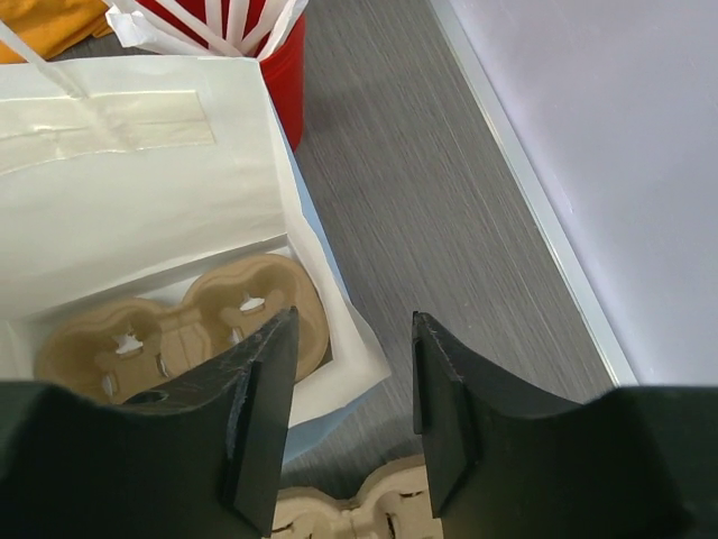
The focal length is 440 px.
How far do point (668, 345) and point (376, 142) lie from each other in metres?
0.338

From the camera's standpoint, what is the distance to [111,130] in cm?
17.5

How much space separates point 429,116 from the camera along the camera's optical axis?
1.504 feet

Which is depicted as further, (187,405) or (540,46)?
(540,46)

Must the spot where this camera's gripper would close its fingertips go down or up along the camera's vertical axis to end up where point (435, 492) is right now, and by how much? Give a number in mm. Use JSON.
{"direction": "down", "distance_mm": 31}

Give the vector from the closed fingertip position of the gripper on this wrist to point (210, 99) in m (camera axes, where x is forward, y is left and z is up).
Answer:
(0.022, 0.056, 0.085)

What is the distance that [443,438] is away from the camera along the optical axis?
0.282ft

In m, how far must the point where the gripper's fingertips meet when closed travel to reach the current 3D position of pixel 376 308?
0.261

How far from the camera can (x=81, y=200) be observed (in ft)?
0.708

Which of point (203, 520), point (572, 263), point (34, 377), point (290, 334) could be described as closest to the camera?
point (203, 520)

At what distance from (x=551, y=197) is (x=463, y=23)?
22.2 centimetres

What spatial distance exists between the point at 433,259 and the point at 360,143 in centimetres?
13.8

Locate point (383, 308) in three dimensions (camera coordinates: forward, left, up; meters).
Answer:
(0.410, -0.021, -0.036)

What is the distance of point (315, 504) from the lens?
310 millimetres

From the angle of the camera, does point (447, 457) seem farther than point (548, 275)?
No

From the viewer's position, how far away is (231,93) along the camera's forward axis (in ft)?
0.558

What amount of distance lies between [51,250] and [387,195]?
0.925ft

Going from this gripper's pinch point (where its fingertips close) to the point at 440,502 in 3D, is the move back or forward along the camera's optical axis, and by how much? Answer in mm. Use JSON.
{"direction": "back", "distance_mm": 57}

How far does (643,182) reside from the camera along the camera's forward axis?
36.6 centimetres

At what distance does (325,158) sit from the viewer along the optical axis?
0.432 meters

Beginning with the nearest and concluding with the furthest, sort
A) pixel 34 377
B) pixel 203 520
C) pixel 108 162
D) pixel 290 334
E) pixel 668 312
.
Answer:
pixel 203 520 → pixel 290 334 → pixel 108 162 → pixel 34 377 → pixel 668 312

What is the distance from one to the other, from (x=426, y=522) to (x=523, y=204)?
312mm

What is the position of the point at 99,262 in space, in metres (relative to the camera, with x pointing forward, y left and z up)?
(0.286, 0.172, 0.005)

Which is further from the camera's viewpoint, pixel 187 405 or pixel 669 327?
pixel 669 327

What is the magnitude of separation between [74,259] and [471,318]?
326 mm

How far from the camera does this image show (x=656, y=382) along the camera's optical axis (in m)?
0.430

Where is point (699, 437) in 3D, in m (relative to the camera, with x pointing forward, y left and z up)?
(0.032, -0.025, -0.012)
